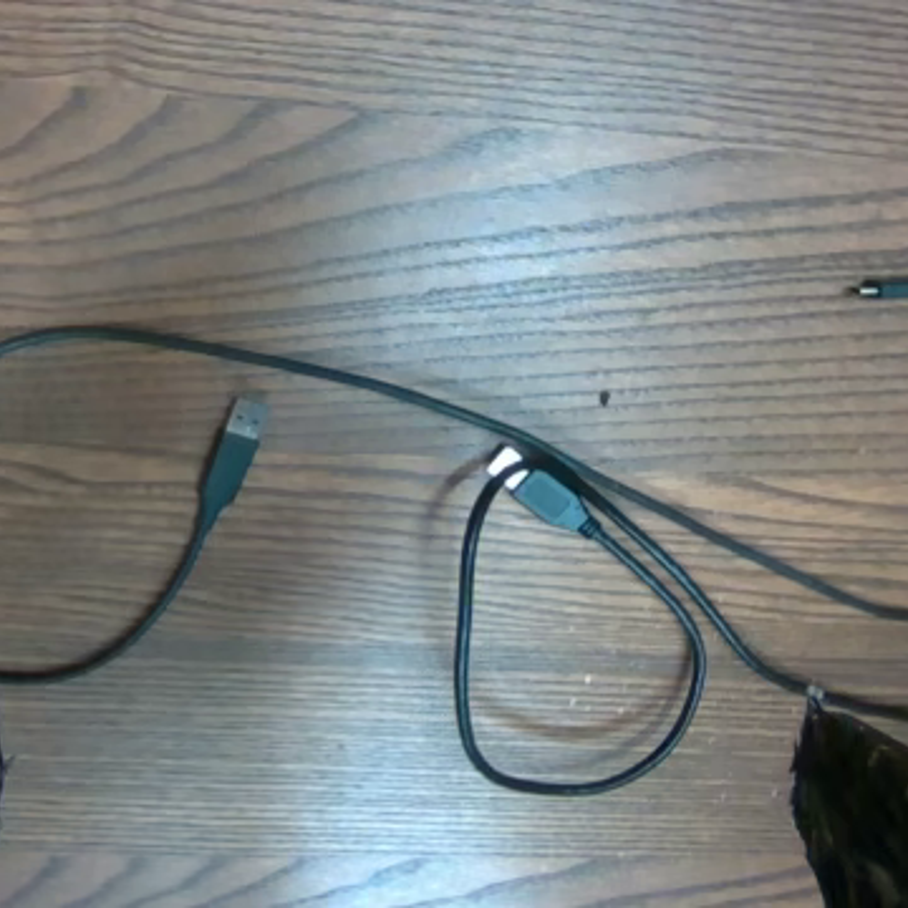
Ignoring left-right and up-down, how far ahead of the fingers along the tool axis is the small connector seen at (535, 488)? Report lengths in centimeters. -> 19.6 cm
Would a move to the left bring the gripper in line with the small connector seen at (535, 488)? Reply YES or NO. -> NO
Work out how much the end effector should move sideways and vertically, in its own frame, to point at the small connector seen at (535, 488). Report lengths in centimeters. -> 4.6 cm right and 7.2 cm down
